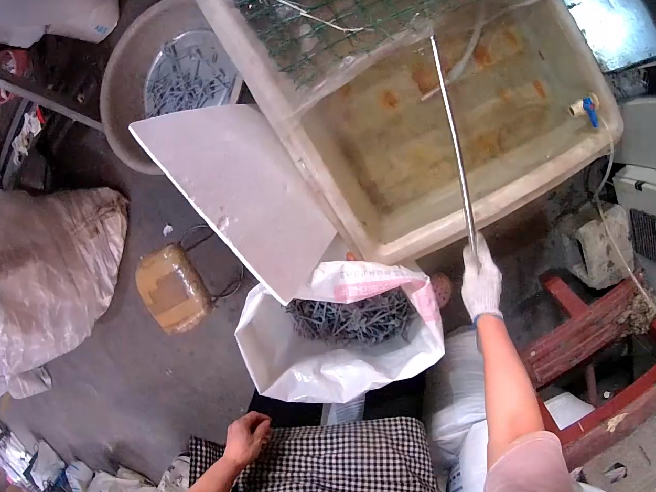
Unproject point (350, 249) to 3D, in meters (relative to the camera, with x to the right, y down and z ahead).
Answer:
(0.053, 0.008, 0.748)

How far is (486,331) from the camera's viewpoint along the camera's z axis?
0.435 m

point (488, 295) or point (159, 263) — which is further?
point (159, 263)

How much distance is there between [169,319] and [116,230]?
49.5 centimetres

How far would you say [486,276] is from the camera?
0.477m

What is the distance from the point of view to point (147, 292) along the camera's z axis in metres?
0.840

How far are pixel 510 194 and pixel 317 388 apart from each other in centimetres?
60.5

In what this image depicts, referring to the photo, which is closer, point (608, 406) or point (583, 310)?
point (608, 406)

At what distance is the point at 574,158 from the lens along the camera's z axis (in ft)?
1.857

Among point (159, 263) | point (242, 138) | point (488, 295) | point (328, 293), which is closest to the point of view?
point (488, 295)

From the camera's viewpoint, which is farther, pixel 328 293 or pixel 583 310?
pixel 583 310

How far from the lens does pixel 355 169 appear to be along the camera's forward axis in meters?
0.860

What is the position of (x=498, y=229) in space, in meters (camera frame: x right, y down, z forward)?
(0.536, -0.053, 0.916)

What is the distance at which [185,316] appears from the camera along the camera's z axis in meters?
0.840

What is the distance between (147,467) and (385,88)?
103.32 inches

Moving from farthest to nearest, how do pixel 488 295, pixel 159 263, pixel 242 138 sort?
pixel 159 263, pixel 242 138, pixel 488 295

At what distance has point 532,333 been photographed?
945 millimetres

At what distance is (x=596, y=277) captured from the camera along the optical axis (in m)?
0.710

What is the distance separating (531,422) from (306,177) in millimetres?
639

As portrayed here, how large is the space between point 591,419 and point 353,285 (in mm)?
696

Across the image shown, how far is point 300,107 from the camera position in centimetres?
65.8

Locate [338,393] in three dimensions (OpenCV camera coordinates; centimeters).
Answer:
(1.8, 29.6, 60.2)

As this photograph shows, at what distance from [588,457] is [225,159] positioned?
3.921 feet
